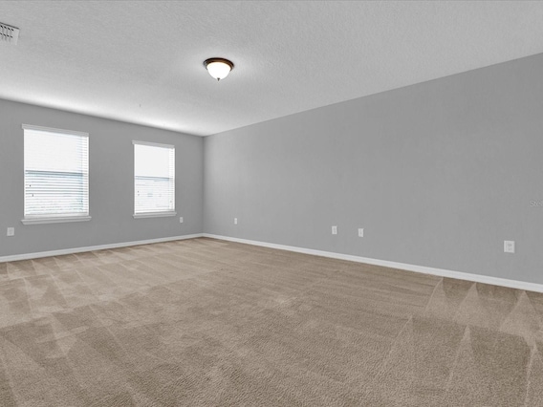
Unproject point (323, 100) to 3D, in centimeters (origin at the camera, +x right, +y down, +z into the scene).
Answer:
(82, -165, 452)

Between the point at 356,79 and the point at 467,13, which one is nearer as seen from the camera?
the point at 467,13

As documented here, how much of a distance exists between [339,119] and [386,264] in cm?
236

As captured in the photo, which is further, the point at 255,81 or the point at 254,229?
the point at 254,229

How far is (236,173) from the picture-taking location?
20.4 ft

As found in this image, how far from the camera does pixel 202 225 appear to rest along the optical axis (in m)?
7.10

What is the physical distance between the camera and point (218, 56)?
9.83ft

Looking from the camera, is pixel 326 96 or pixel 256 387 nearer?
pixel 256 387

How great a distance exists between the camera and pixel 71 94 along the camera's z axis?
156 inches

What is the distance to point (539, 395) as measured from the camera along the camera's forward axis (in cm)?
147

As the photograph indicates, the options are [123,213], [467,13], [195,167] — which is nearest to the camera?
[467,13]

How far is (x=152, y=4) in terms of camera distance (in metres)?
2.15

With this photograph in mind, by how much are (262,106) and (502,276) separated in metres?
3.97

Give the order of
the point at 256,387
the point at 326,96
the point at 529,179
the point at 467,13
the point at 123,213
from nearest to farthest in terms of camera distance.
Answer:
1. the point at 256,387
2. the point at 467,13
3. the point at 529,179
4. the point at 326,96
5. the point at 123,213

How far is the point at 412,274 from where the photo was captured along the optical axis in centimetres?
368

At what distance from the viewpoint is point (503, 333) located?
212 cm

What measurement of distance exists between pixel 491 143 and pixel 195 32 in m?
3.43

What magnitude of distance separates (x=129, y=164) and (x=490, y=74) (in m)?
5.97

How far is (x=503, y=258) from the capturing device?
10.7 feet

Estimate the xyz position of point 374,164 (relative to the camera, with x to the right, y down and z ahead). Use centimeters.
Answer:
(153, -58, 425)

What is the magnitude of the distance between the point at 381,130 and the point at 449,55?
1.23 meters

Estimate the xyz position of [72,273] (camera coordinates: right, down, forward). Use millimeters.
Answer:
(-2614, 919, 3547)

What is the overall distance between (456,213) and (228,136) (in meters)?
4.69
